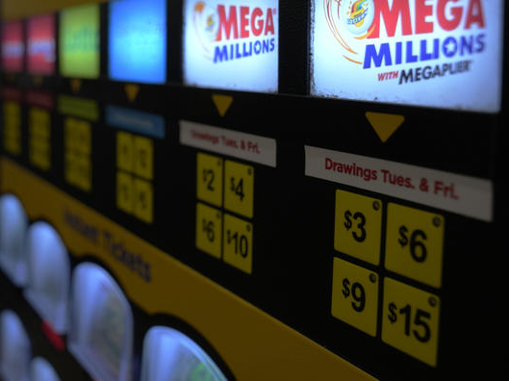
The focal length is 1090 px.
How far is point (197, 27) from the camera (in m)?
0.775
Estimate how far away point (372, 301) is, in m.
0.622
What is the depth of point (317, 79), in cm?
65.6
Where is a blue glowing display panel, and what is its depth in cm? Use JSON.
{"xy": [138, 38], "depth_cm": 86.8}
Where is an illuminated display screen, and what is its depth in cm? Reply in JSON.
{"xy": [232, 33], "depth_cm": 73.3}
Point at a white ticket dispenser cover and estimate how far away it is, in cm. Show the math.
Location: (48, 275)
Endpoints: (41, 221), (57, 331)
Size in the image = √((57 − 41)² + (331 − 221)²) = 111 px
True size ≈ 11.9 cm
Depth = focal length × true size / size in the image = 1090 × 11.9 / 111 = 116.9 cm
